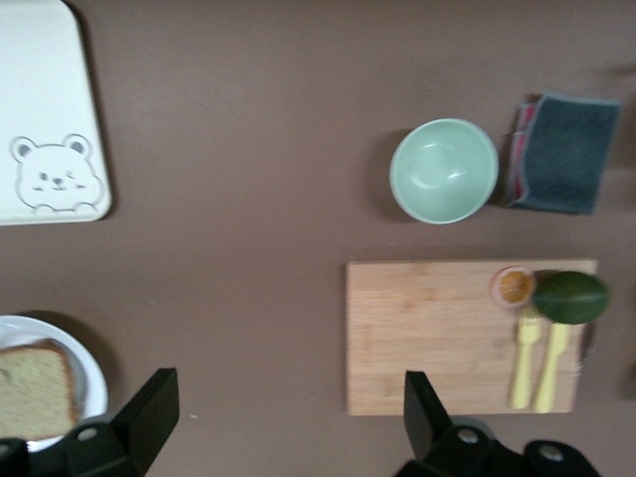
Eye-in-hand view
The estimated depth of the spot at pixel [351, 27] from the camera is 0.457 m.
The picture puts the spot at pixel [33, 457] at a depth of 0.104 m.
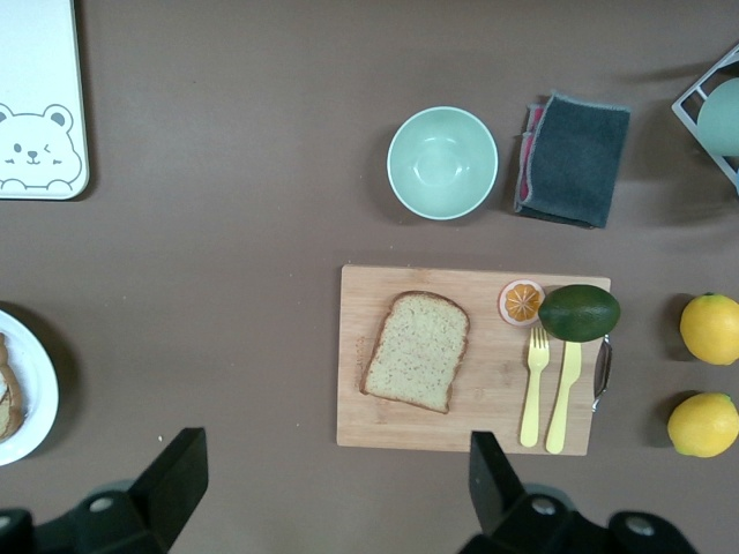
The estimated depth of the spot at pixel [65, 184] from the camera is 0.543 m.
The picture puts the spot at pixel [329, 17] at a depth of 0.514 m.
